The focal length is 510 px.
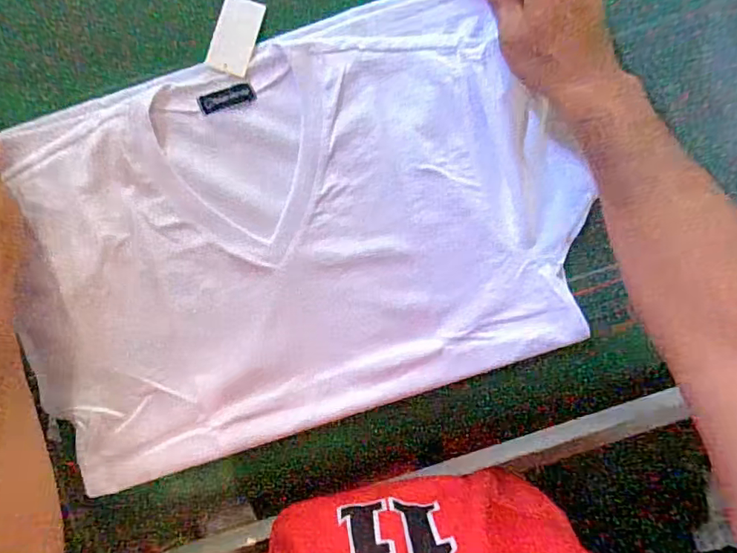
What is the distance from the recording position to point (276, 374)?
1.627 ft

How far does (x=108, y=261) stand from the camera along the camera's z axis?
0.46m

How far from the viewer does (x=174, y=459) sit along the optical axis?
0.46 m

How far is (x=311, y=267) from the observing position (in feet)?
1.64

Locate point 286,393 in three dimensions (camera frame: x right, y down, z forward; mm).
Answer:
(-85, 119, 497)

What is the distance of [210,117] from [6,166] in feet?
0.60

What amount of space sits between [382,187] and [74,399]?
1.190 feet

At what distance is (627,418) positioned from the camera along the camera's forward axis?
515 millimetres

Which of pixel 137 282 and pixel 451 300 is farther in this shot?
pixel 451 300

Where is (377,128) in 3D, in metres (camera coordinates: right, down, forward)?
(0.005, -0.138, 0.505)

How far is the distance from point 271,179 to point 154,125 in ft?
0.38

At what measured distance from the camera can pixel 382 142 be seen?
0.51 metres

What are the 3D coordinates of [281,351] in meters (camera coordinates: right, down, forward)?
(-0.089, 0.075, 0.497)

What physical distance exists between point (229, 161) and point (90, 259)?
0.16 metres

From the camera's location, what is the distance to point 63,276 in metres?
0.44

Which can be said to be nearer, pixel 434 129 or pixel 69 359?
pixel 69 359

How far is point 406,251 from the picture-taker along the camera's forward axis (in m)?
0.51

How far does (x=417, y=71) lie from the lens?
1.663ft

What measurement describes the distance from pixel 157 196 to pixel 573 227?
0.41 meters

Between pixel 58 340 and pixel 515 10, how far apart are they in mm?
495
